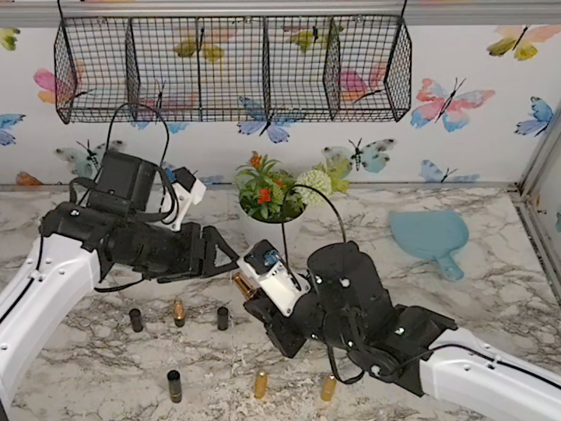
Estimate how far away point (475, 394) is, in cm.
54.1
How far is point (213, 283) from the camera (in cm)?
108.1
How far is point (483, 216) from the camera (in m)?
1.19
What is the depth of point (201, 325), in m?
1.02
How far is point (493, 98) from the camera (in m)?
1.11
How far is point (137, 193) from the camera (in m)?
0.68
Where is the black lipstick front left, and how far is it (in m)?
(176, 390), 0.905 m
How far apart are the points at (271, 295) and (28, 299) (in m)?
0.30
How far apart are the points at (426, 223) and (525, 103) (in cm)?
28.9
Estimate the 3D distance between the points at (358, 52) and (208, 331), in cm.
54.1
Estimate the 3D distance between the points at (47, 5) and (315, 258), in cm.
62.9
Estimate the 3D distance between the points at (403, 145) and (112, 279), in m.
0.64
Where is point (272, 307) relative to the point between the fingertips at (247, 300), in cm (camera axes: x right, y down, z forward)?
2.6, -0.1, -9.4
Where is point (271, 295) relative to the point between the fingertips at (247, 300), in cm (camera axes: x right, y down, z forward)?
2.5, -1.6, -9.8
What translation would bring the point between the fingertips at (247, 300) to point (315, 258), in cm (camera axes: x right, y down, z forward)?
6.7, -6.3, -16.5
